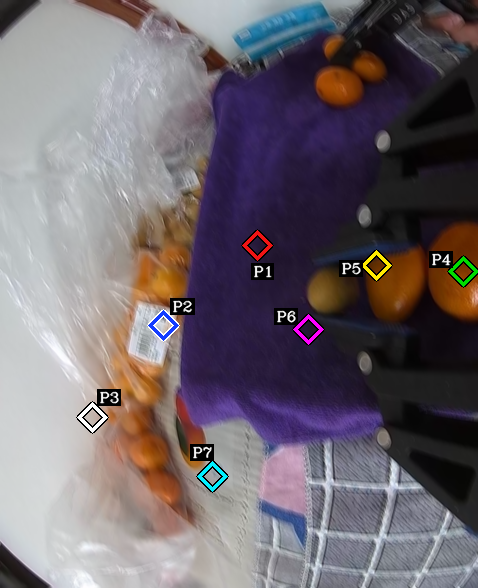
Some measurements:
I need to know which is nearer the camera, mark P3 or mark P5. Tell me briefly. The nearer one is mark P5.
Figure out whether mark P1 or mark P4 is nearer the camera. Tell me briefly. Mark P4, I think.
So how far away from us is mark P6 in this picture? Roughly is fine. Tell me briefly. I'd say 0.13 m.
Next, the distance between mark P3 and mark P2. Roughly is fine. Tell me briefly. Roughly 0.17 m.
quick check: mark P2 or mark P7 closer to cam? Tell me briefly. Mark P7, it seems.
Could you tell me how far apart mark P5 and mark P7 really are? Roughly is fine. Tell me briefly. Looks like 0.19 m.
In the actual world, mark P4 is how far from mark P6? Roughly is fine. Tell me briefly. They're about 0.09 m apart.
